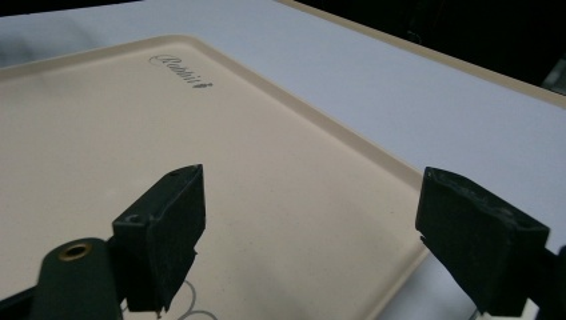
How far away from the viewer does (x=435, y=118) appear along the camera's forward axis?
0.283 m

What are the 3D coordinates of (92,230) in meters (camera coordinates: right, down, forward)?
(-0.113, 0.042, 0.172)

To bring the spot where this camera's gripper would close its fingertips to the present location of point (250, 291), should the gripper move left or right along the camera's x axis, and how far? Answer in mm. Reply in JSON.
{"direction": "left", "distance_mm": 25}

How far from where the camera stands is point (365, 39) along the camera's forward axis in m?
0.429

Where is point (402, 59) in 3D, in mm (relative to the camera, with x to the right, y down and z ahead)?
(158, -133, 381)

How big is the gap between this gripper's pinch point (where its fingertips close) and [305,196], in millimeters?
88

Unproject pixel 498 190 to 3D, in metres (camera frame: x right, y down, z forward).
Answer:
(0.161, 0.023, 0.214)

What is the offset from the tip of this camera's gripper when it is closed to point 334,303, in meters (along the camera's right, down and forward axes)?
(0.017, 0.066, 0.034)

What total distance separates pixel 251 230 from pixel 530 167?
0.760 feet

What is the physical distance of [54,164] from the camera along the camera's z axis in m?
0.209

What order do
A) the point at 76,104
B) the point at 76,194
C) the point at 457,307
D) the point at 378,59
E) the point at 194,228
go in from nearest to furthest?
the point at 194,228 < the point at 457,307 < the point at 76,194 < the point at 76,104 < the point at 378,59

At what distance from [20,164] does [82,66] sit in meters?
0.161

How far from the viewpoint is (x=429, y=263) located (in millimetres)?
168

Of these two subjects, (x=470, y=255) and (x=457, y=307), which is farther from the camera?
(x=457, y=307)

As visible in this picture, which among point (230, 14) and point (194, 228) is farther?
point (230, 14)

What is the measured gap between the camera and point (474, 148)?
0.821ft

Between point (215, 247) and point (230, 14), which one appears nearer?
point (215, 247)

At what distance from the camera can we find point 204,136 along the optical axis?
0.240m

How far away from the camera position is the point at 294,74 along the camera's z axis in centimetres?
33.8

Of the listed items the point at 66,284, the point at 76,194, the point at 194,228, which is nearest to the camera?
the point at 66,284

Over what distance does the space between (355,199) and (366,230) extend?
0.025m

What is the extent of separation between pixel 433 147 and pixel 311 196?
0.415 feet

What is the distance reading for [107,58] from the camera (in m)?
0.336

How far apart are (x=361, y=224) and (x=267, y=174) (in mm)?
74

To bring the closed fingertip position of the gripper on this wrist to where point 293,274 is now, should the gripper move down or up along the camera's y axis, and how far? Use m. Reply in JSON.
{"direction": "down", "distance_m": 0.056}

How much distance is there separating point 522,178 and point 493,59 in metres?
1.350

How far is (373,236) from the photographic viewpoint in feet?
0.580
